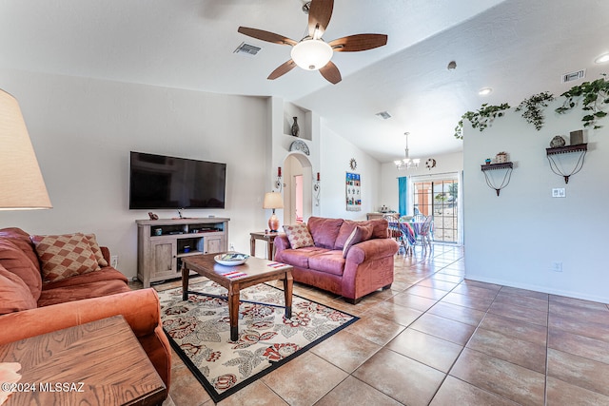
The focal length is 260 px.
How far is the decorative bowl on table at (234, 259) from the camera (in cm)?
264.0
